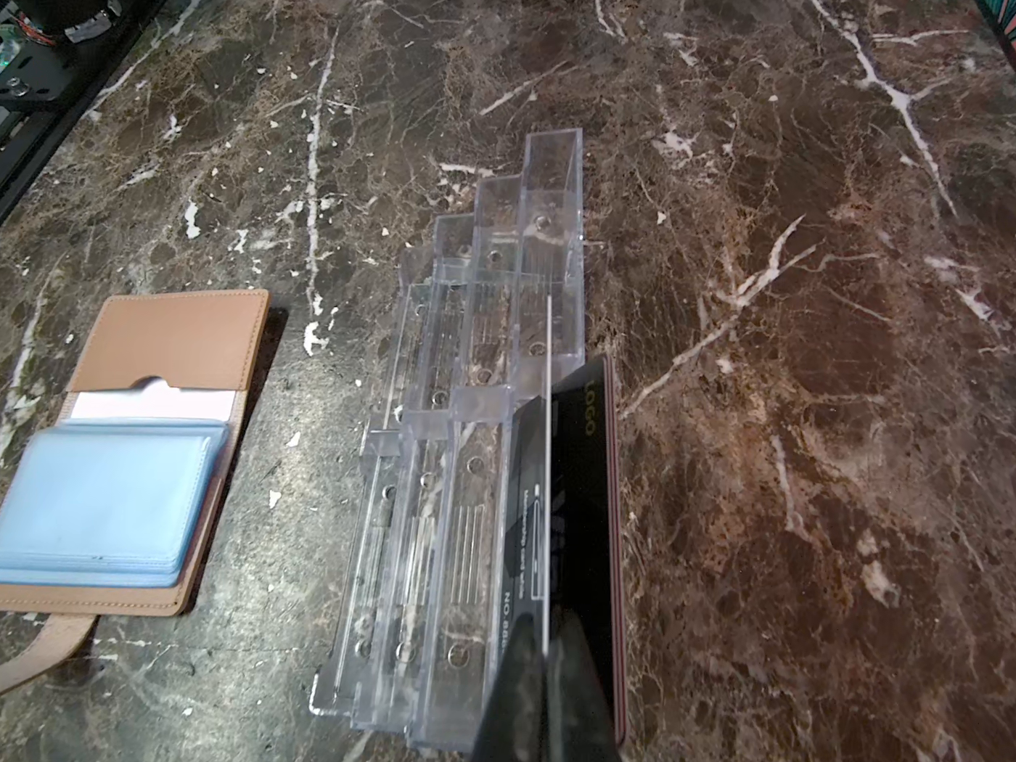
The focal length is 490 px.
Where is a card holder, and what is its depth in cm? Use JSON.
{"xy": [102, 504], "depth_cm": 23.2}
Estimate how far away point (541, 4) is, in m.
0.420
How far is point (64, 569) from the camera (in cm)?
22.3
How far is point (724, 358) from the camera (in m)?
0.259
